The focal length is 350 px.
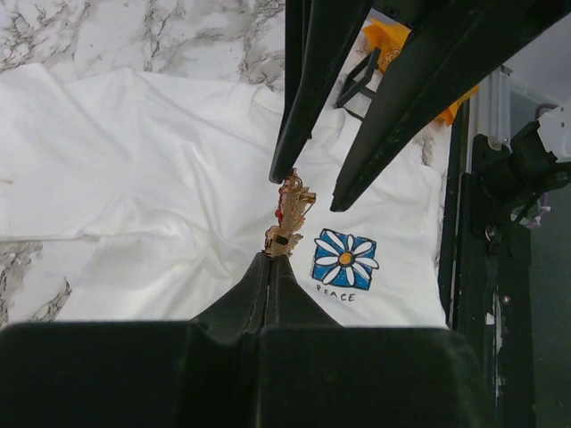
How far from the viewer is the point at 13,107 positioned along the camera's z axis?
0.38 meters

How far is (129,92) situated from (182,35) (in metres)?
0.13

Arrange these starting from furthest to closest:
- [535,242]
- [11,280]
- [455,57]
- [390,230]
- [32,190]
[535,242] → [390,230] → [32,190] → [11,280] → [455,57]

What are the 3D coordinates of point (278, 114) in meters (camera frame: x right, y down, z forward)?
(-0.013, -0.146, 0.490)

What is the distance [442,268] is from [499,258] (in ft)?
0.34

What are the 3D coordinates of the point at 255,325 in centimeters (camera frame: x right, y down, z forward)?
(-0.7, 2.4, 7.7)

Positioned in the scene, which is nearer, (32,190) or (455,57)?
(455,57)

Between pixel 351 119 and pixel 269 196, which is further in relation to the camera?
pixel 351 119

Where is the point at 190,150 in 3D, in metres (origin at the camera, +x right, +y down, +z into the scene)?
(-0.117, -0.081, 0.418)

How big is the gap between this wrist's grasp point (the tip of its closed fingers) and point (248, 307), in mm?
60

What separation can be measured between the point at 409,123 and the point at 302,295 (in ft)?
0.19

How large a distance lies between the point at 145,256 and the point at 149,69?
262 mm

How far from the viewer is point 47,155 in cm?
37.1

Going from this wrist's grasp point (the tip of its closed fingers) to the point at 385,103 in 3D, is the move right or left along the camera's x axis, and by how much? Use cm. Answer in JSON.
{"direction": "right", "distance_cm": 3.9}

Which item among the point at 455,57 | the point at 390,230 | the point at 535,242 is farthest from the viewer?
the point at 535,242

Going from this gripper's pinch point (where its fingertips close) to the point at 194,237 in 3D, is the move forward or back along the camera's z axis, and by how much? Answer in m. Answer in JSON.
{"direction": "forward", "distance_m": 0.224}

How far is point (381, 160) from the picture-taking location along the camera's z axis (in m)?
0.11

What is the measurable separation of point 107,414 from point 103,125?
17.34 inches

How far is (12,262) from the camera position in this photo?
13.11 inches

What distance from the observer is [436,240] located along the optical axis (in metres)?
0.48

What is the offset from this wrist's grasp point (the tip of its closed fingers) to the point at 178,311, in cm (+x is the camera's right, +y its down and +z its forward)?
(-10.4, 7.6, 20.2)

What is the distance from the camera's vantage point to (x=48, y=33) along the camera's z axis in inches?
16.96

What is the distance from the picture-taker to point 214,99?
0.46 meters

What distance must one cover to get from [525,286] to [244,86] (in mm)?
504

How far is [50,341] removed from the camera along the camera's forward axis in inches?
1.30

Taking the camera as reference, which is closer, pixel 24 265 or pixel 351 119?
pixel 24 265

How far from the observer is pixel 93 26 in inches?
17.87
